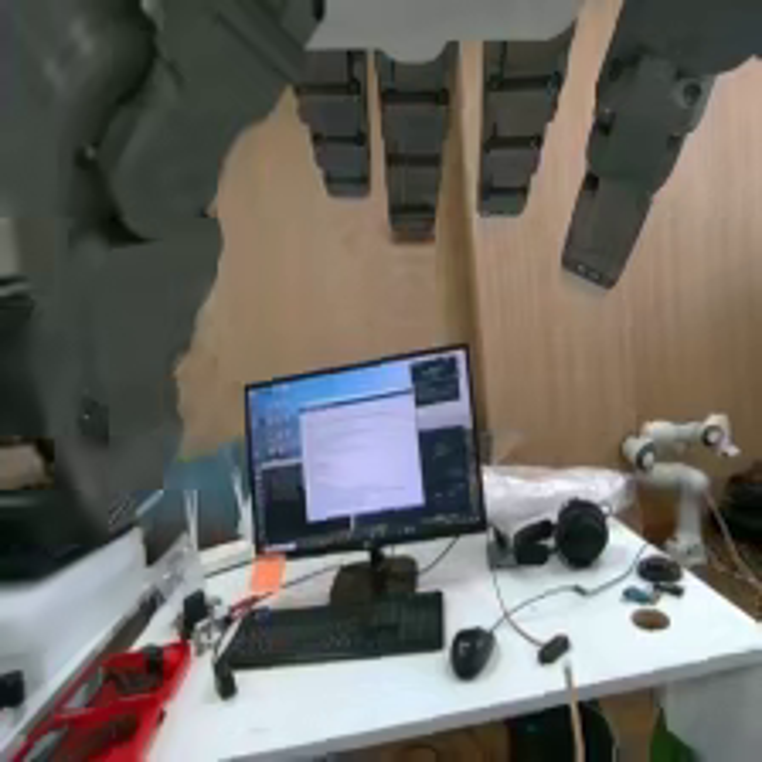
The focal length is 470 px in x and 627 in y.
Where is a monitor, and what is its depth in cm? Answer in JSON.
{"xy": [369, 457], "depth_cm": 108.5}
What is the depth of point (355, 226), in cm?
281.4
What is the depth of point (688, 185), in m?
2.77
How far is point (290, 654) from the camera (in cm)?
88.9
